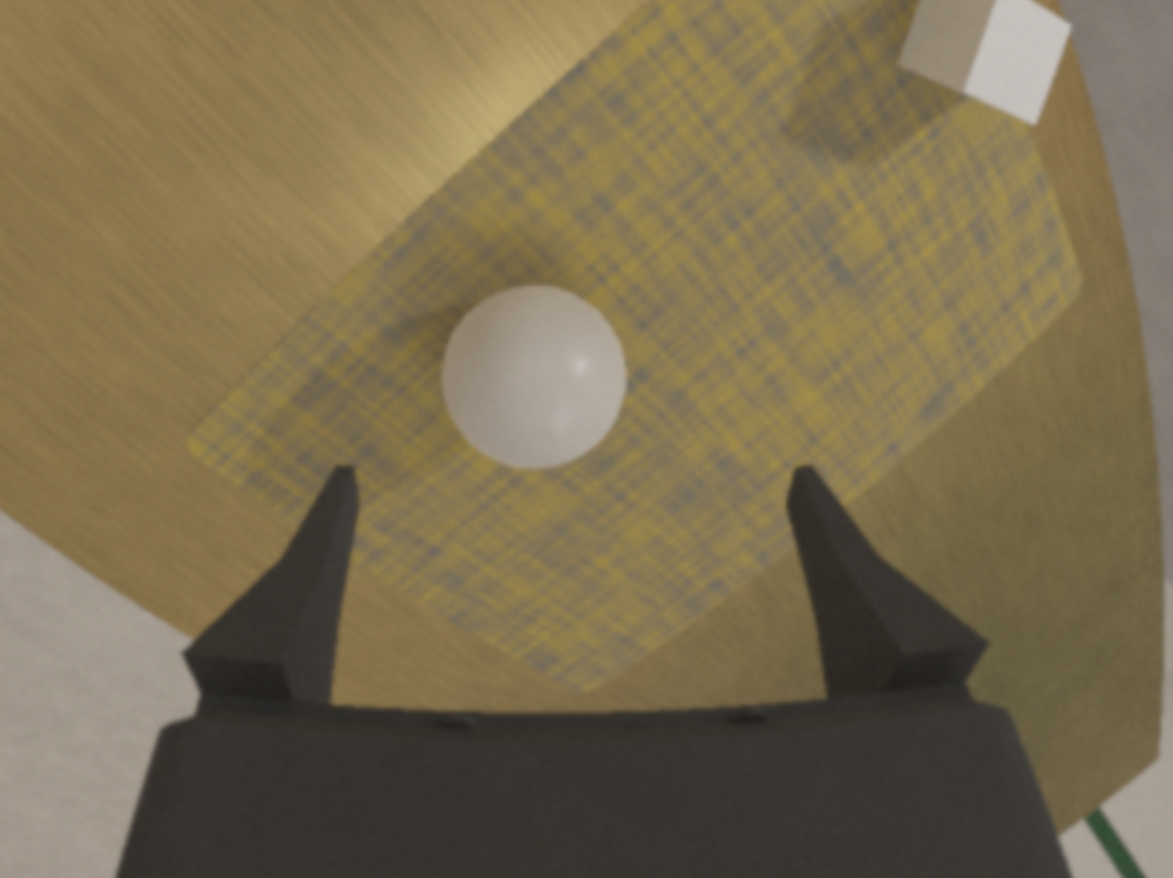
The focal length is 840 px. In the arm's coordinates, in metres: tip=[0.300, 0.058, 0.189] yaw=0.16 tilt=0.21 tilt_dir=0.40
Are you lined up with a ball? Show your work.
Ball: at (533, 376)
Going straight down, the gripper lands at: (450, 165)
Offset right in the image ≈ 0.018 m
Offset up in the image ≈ -0.053 m
Image right, in the arm's axes = (cos(yaw), sin(yaw)) = (cos(0.16), sin(0.16)) = (0.987, 0.159)
Image up, in the arm's axes = (-sin(yaw), cos(yaw)) = (-0.159, 0.987)
Move = offset right · image right + offset up · image up = 0.018 · (0.987, 0.159) + (-0.053) · (-0.159, 0.987) = (0.026, -0.049) m
New position = tip + move = (0.300, 0.058) + (0.026, -0.049) = (0.326, 0.009) m
Length of the move = √(0.026² + (-0.049)²) = 0.055 m
Lined up (within 0.02 m)? 0.055 ≥ 0.02, so no
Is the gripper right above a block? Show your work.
Block: at (986, 41)
Going straight down, the gripper lands at: (450, 165)
Offset right in the image ≈ 0.190 m
Offset up in the image ≈ 0.060 m
Image right, in the arm's axes = (cos(yaw), sin(yaw)) = (cos(0.16), sin(0.16)) = (0.987, 0.159)
Image up, in the arm's axes = (-sin(yaw), cos(yaw)) = (-0.159, 0.987)
Move = offset right · image right + offset up · image up = 0.190 · (0.987, 0.159) + 0.060 · (-0.159, 0.987) = (0.178, 0.089) m
New position = tip + move = (0.300, 0.058) + (0.178, 0.089) = (0.478, 0.147) m
Length of the move = √(0.178² + 0.089²) = 0.199 m
Lined up (within 0.02 m)? 0.199 ≥ 0.02, so no
